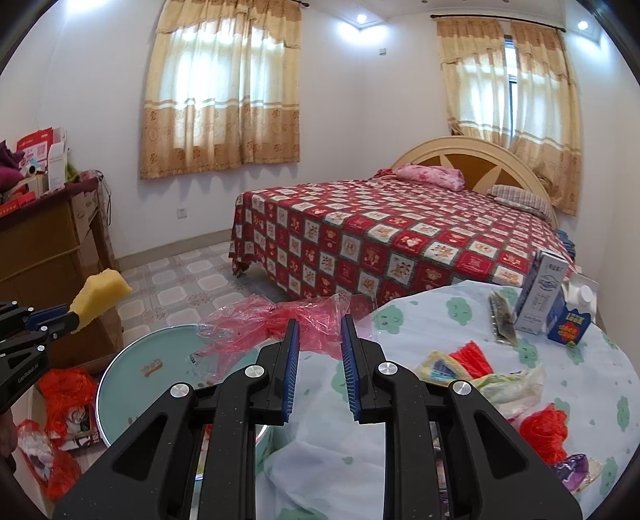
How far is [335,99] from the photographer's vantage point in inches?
95.78

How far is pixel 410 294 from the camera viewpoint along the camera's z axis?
0.663 metres

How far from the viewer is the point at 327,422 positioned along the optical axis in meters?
0.182

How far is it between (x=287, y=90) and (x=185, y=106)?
103.1 centimetres

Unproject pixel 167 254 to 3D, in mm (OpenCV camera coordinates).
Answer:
(-1308, -70, 1882)

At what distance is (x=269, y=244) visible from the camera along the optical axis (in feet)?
3.996

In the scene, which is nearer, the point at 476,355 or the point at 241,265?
the point at 476,355

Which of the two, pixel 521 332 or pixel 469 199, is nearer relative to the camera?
pixel 521 332

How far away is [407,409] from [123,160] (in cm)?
214.4

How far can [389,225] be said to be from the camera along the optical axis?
29.39 inches

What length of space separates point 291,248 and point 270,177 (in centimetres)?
152.7

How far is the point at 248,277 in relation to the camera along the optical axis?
5.375ft

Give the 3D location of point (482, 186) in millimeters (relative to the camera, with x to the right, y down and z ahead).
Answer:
(1627, -750, 1947)

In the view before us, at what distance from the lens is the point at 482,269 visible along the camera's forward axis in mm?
498

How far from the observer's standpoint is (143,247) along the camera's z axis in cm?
171.7

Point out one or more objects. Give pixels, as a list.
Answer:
- red wrapper (280, 324)

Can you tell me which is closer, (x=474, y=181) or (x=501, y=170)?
(x=501, y=170)

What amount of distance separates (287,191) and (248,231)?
321 mm
